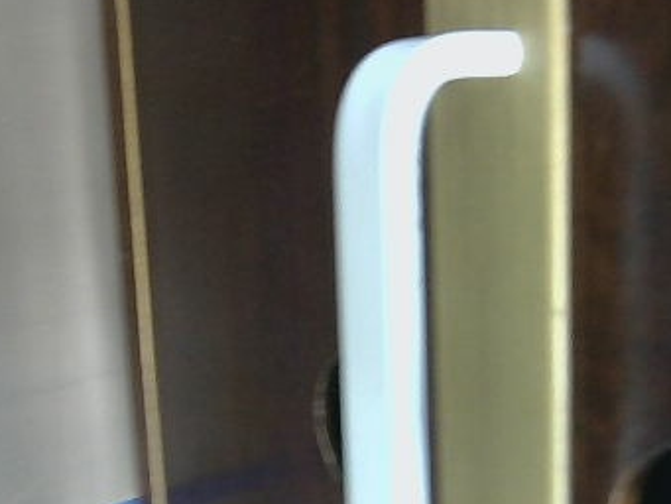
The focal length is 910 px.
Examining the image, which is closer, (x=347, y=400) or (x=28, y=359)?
(x=347, y=400)

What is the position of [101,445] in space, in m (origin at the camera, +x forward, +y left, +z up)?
(0.292, 0.076, -0.064)

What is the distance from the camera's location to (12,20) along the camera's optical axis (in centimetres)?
26.1

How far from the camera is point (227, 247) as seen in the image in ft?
0.806

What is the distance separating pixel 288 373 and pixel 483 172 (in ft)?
0.287

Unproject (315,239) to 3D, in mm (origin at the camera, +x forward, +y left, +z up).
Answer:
(217, 5, 3)

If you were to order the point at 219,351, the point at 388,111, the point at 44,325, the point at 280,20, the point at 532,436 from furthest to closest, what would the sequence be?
1. the point at 44,325
2. the point at 219,351
3. the point at 280,20
4. the point at 532,436
5. the point at 388,111

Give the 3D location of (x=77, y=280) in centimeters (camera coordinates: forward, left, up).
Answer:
(28.2, 8.1, -0.9)

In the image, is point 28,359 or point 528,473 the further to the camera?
point 28,359

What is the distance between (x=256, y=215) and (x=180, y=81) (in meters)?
0.048

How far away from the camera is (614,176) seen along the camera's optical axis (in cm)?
15.4

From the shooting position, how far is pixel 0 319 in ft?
0.873

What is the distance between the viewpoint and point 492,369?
17.1 cm

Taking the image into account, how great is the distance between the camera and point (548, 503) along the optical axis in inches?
6.57

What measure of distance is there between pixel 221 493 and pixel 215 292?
0.060 metres

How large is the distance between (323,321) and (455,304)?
5.1 centimetres

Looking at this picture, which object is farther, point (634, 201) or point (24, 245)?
point (24, 245)

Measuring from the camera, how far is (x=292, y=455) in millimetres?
235

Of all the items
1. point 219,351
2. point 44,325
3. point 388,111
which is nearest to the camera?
point 388,111

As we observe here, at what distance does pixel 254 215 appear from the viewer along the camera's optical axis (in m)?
0.234

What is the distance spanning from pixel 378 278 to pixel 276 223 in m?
0.083

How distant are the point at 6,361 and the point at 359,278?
0.158 m

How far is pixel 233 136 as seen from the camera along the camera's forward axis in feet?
0.777
